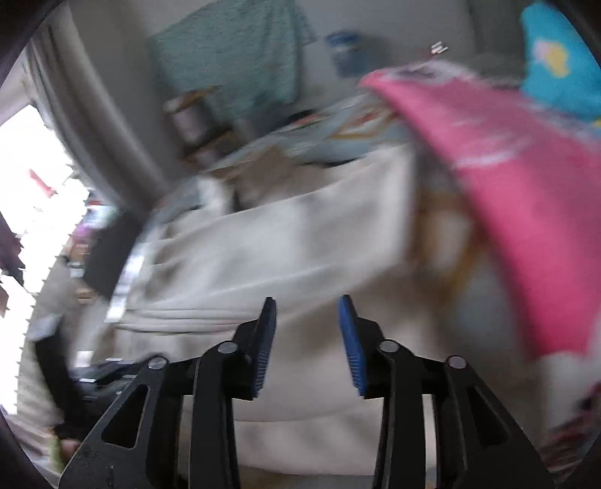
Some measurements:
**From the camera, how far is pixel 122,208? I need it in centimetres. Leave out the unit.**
119.9

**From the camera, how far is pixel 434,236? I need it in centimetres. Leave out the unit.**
18.6

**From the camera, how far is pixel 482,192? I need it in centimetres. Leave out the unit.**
20.1

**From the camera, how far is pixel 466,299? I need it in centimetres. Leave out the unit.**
14.3

